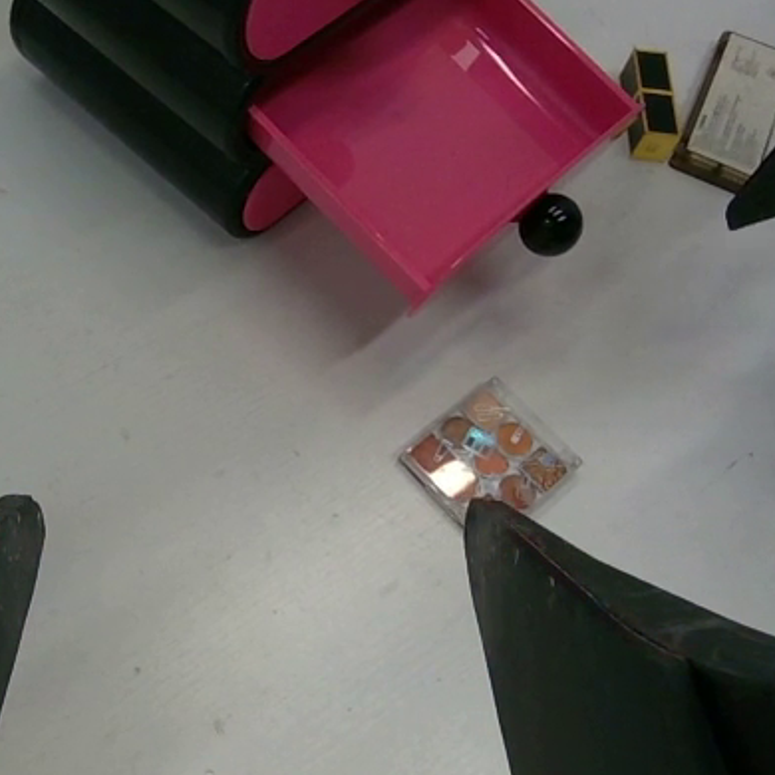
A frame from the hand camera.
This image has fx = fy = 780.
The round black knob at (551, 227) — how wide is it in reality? 3.0 centimeters
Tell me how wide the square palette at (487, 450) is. 6.7 centimeters
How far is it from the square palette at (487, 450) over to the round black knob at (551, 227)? 11.5 centimeters
